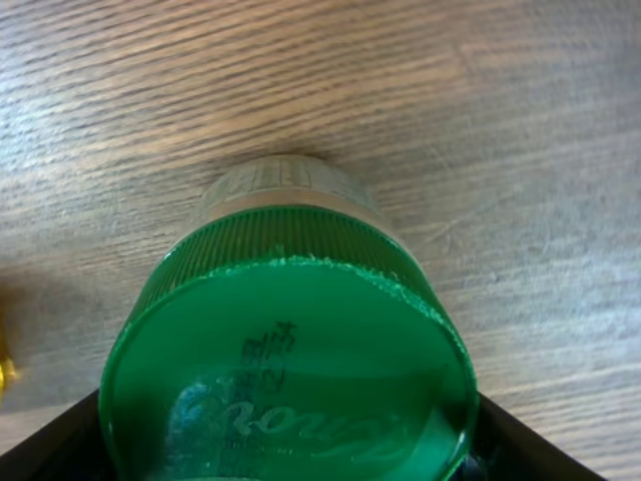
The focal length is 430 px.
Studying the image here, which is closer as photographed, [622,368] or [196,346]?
[196,346]

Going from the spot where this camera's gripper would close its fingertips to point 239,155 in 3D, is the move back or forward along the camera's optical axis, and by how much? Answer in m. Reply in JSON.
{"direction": "forward", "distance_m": 0.046}

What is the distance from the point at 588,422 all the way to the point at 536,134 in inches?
5.10

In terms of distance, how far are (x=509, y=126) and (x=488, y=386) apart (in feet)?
0.341

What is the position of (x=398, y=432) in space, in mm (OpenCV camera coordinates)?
(13, 32, 74)

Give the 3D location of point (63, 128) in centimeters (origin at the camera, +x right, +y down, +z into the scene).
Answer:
(-8.3, -3.6, 13.3)

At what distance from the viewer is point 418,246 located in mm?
156

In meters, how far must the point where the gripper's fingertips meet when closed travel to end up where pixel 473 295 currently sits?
0.096

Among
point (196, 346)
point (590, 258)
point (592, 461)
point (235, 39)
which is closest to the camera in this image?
point (196, 346)

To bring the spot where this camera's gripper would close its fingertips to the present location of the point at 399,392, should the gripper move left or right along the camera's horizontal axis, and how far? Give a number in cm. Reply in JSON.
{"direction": "right", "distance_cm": 2.0}

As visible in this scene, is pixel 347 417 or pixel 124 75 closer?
pixel 347 417

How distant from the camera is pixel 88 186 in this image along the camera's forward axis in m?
0.140

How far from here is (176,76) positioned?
130 millimetres

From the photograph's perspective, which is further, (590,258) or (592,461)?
(592,461)

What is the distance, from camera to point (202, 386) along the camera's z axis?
68mm

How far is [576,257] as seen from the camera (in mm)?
162

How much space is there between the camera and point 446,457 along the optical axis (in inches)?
3.01

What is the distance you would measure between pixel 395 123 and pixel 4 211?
136mm

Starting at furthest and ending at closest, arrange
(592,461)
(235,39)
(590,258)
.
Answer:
(592,461)
(590,258)
(235,39)

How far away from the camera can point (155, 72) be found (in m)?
0.129

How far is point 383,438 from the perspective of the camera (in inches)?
2.92

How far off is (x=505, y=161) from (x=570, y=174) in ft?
0.077

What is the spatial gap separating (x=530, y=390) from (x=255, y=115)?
0.155m

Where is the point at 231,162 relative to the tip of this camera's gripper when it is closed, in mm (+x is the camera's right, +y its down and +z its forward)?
(-22, -60, 46)

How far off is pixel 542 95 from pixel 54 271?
0.176 m

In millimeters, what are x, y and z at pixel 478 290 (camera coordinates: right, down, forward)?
(58, 19, 165)

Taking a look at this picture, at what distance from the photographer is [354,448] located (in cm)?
7.4
